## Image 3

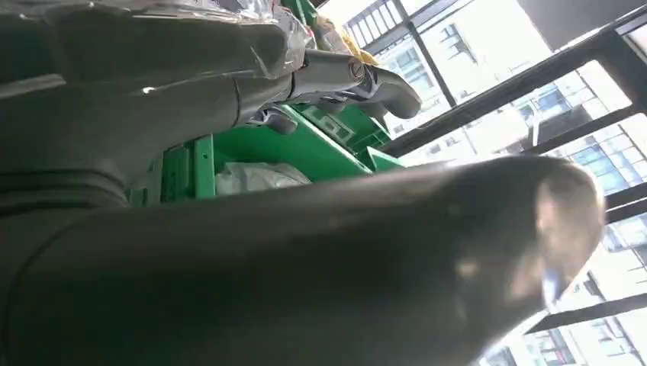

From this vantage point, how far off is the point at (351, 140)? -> About 85.4 centimeters.
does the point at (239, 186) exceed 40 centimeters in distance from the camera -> No.
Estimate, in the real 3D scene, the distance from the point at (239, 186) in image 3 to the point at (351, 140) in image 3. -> About 54.8 centimeters.
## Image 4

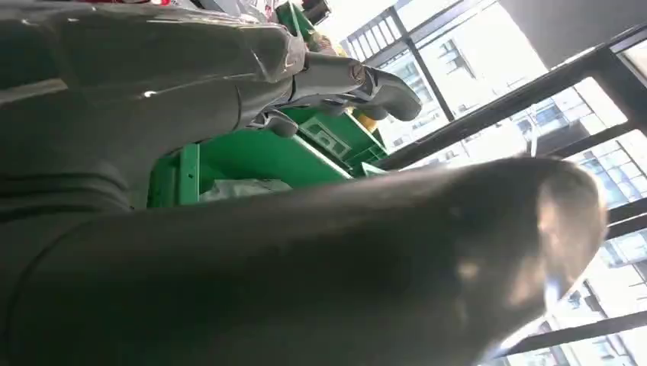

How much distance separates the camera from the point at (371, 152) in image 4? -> About 88.3 centimeters.
